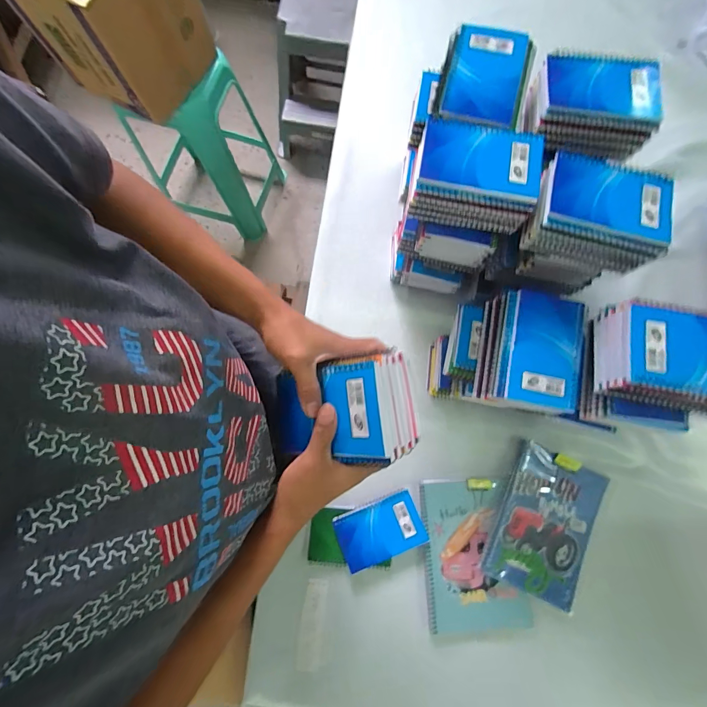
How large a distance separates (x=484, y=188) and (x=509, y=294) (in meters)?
0.125

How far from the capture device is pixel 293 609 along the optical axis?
0.550 metres

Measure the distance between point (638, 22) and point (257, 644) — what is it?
146.9 centimetres

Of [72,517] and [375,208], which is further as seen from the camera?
[375,208]

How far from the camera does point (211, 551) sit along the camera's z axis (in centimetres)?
24.4

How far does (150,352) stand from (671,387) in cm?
44.2

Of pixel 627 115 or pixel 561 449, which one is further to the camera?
pixel 561 449

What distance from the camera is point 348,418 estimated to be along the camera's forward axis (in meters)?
0.330

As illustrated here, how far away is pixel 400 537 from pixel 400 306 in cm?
38.6

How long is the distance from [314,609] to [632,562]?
515mm

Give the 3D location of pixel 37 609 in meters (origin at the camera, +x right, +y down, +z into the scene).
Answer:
(-0.131, 0.106, 0.151)

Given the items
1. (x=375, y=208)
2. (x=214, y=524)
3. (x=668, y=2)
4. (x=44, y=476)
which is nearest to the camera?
(x=44, y=476)

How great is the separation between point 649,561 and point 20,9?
166.4 cm

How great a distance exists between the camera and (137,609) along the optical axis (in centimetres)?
19.8

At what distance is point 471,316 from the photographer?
0.490m

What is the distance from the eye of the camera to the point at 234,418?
0.914 ft

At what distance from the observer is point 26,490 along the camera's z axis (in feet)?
0.529

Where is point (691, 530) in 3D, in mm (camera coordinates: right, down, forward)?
(548, 287, 590)

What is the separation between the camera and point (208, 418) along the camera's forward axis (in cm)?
24.1

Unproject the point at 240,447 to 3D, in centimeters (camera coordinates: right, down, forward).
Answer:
(-8.9, 7.4, 28.8)

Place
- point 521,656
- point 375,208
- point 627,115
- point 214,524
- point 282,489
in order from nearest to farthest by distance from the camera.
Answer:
point 214,524, point 282,489, point 627,115, point 521,656, point 375,208

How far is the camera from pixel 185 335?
23.8 centimetres

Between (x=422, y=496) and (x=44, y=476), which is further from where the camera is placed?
(x=422, y=496)
